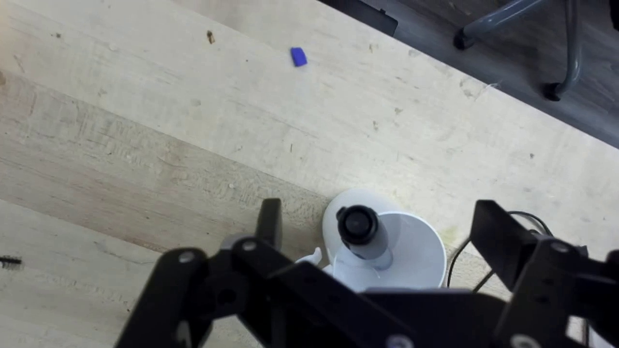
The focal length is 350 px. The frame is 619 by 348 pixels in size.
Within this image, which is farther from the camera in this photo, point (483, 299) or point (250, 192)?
point (250, 192)

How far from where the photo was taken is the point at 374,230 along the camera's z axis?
163mm

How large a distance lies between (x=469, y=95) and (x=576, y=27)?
3.717 ft

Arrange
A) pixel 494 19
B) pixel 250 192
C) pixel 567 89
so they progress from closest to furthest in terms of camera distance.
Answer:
pixel 250 192 → pixel 494 19 → pixel 567 89

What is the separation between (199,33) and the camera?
0.261 m

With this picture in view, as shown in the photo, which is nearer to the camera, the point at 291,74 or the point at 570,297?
the point at 570,297

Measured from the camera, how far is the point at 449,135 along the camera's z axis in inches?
11.59

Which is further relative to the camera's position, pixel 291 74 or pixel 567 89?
pixel 567 89

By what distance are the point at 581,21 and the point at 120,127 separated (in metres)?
1.357

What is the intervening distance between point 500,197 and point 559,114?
3.991 feet

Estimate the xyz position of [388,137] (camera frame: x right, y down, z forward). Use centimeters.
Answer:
(6.2, -3.1, 28.9)

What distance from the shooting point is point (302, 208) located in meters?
0.293

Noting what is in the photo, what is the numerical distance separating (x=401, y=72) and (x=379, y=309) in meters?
0.237

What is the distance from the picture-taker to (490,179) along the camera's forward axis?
30.5 centimetres

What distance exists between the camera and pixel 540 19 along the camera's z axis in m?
1.200

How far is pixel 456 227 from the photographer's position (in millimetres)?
311

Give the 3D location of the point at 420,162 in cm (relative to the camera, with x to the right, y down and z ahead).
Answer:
(9.0, -1.1, 29.6)

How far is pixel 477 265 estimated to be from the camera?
1.053ft

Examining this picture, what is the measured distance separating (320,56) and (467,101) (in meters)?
0.126

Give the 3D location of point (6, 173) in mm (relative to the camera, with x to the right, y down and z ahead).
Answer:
(-227, -1, 265)

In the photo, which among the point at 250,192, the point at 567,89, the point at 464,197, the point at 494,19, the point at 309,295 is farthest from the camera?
the point at 567,89

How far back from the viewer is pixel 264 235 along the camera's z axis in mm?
124

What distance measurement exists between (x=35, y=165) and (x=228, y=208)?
0.145 meters
